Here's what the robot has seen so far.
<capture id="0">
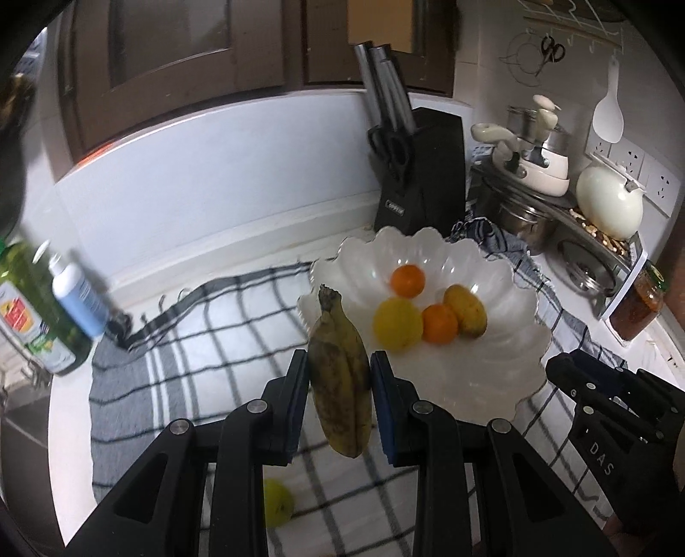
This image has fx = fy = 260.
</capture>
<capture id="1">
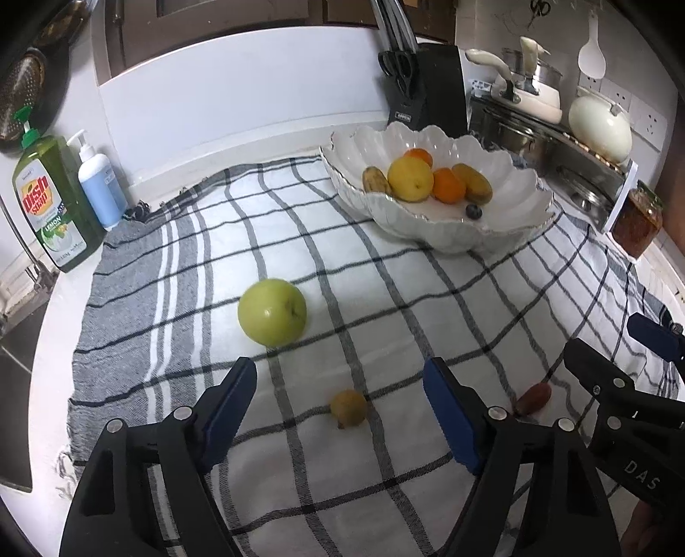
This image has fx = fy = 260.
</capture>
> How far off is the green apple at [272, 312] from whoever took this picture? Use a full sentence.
Along the camera's viewing axis, the green apple at [272, 312] is 16.4 cm out.
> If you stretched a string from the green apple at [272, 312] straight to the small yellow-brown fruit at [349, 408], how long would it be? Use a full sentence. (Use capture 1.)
The real-world distance between the green apple at [272, 312] and the small yellow-brown fruit at [349, 408] is approximately 7.6 cm.
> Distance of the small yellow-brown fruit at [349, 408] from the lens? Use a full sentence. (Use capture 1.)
The small yellow-brown fruit at [349, 408] sits 14.7 cm from the camera.
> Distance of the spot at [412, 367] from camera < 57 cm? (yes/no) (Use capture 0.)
Yes.
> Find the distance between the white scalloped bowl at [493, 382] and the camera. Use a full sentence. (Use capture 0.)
The distance from the camera to the white scalloped bowl at [493, 382] is 24.6 cm.
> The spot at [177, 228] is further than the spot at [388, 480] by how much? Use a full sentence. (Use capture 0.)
Behind the spot at [388, 480], at a greater camera distance, sits the spot at [177, 228], by 14.4 cm.
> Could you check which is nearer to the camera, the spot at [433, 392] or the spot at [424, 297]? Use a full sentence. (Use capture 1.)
In the comparison between the spot at [433, 392] and the spot at [424, 297], the closer to the camera is the spot at [433, 392].
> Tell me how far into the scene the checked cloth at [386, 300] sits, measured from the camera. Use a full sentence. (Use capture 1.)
The camera is separated from the checked cloth at [386, 300] by 21.6 cm.
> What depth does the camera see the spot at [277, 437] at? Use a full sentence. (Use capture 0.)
The distance from the camera to the spot at [277, 437] is 6.5 cm.
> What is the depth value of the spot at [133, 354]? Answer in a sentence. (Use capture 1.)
The distance between the camera and the spot at [133, 354] comes out to 17.9 cm.
